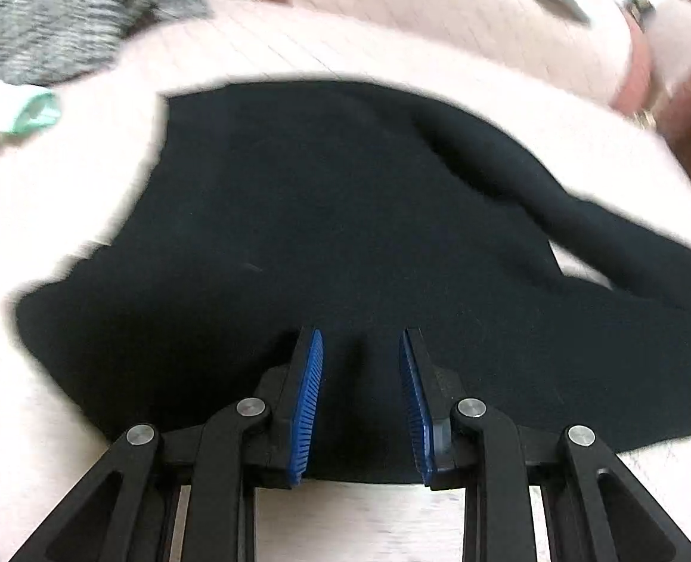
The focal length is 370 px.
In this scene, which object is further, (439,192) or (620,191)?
(620,191)

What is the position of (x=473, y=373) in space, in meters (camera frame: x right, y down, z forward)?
(0.059, 0.044, 0.160)

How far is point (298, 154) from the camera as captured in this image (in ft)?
0.715

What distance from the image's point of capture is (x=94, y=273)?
0.149 meters

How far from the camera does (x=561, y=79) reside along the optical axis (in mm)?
492

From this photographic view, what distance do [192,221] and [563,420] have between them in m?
0.216

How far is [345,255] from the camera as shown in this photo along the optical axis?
0.601 ft

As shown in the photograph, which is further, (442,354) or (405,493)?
(442,354)

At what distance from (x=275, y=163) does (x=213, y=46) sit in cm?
22.7

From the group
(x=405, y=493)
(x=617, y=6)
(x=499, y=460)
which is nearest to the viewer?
(x=499, y=460)

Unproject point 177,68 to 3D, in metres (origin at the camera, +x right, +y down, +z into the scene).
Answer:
(-0.161, -0.195, 0.277)

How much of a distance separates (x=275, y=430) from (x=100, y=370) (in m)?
0.099

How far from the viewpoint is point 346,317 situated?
0.538 feet

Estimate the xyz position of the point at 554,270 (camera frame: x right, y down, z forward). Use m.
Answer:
(0.133, -0.005, 0.208)

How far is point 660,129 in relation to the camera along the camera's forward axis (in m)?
0.513

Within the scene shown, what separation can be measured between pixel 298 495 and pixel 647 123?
2.784ft

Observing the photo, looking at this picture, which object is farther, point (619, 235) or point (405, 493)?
point (619, 235)

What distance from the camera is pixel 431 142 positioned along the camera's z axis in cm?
24.6

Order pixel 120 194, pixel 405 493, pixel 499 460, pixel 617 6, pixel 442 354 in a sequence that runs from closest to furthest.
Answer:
1. pixel 499 460
2. pixel 405 493
3. pixel 442 354
4. pixel 120 194
5. pixel 617 6

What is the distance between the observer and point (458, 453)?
0.237ft

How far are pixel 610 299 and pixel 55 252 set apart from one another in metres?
0.343

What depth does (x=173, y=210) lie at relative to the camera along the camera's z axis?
0.593ft

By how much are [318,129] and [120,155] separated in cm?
13.9
